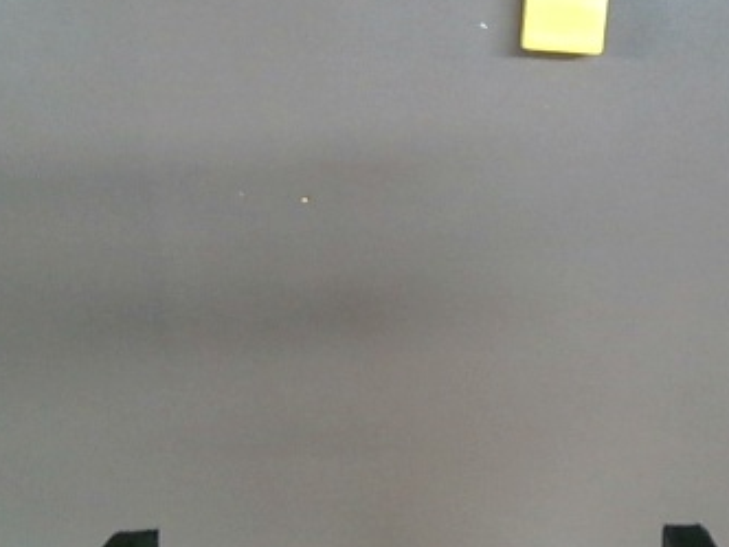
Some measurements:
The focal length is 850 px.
What's the 3D distance point [16, 273] to point [385, 260]? A rough figure will do. About 271 mm
Estimate the distance between the camera and point [385, 260]. A rough figure will do. About 608 mm
I want to know how far point [80, 23] is from the camera. A rough figure will do. About 593 mm
Which is at less depth: point [16, 273] or point [497, 67]? Point [497, 67]
What's the as-the-crow-flies distance from point [607, 9] to point [80, 23]? A rough figure will do. About 355 mm
Has point [64, 449] got more than 1700 mm of space between it and the camera? Return a boolean. False
I'd like the distance from the camera to point [607, 9]. A rough figure will do. About 538 mm
